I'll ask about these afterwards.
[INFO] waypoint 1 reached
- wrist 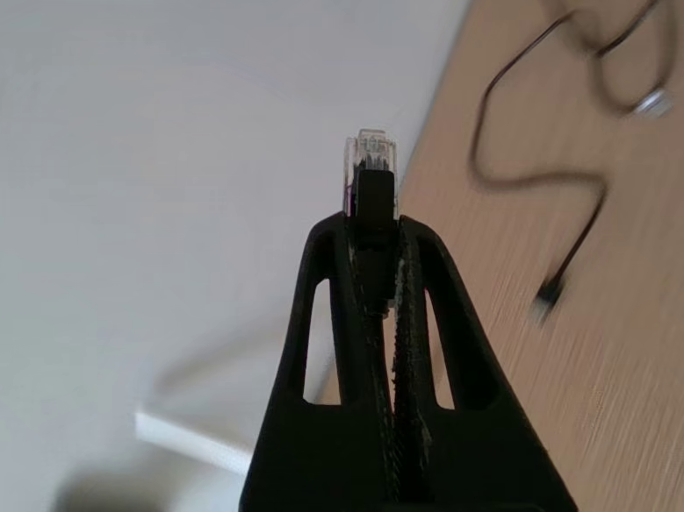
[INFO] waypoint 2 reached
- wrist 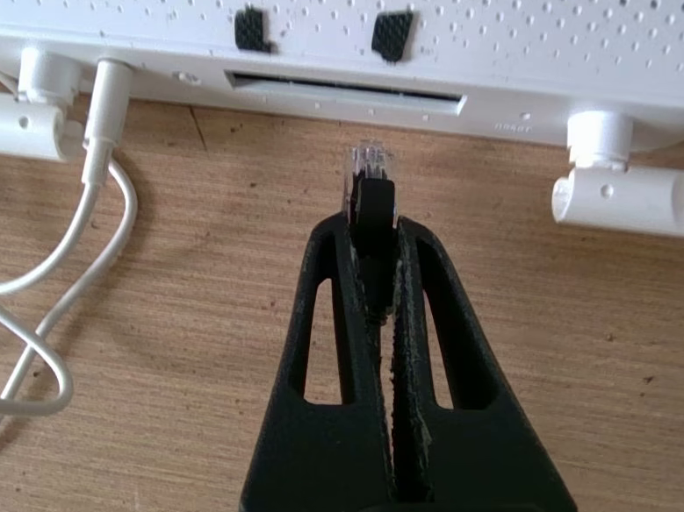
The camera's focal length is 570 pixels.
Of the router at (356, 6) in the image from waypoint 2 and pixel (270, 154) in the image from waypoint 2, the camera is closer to the router at (356, 6) in the image from waypoint 2.
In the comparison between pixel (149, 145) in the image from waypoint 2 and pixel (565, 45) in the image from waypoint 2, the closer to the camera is pixel (565, 45) in the image from waypoint 2.
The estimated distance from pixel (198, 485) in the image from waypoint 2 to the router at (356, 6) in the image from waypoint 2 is 0.120 metres.
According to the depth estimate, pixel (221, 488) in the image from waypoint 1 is 0.479 metres from the camera.
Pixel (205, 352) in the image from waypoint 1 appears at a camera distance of 0.457 metres.
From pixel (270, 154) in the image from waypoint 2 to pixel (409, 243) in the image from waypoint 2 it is 0.058 metres.
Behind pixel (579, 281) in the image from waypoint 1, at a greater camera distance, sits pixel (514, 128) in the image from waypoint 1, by 0.091 metres.
